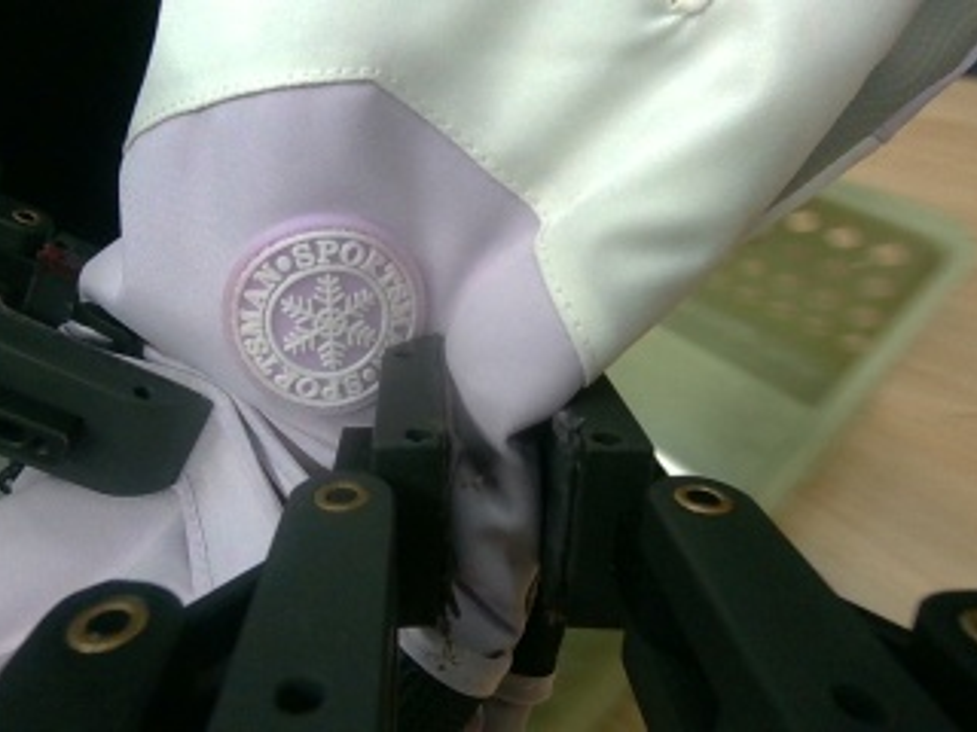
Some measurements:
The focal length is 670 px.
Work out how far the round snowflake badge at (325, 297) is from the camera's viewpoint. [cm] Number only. 9.3
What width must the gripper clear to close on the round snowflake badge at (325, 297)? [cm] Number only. 2.2
